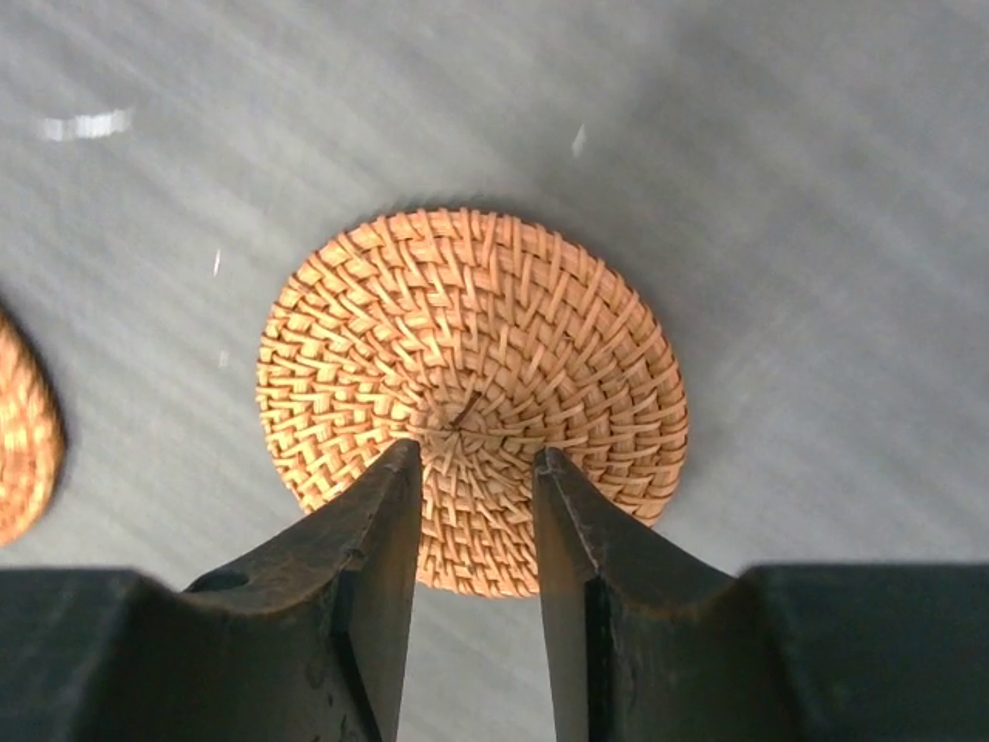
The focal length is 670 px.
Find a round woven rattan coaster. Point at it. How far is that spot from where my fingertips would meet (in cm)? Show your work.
Where the fingertips would meet: at (474, 460), depth ≈ 14.9 cm
Round woven rattan coaster: at (461, 339), depth ≈ 14.2 cm
Ahead = object depth - fingertip depth = 14.2 - 14.9 = -0.7 cm
Right of the fingertips ≈ -0.3 cm
Down from the fingertips ≈ -2.7 cm
Straight-line distance = √(ahead² + right² + down²) = √((-0.7)² + (-0.3)² + (-2.7)²) = 2.8 cm
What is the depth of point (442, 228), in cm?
13.6
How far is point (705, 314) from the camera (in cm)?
13.5
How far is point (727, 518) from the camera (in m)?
0.152
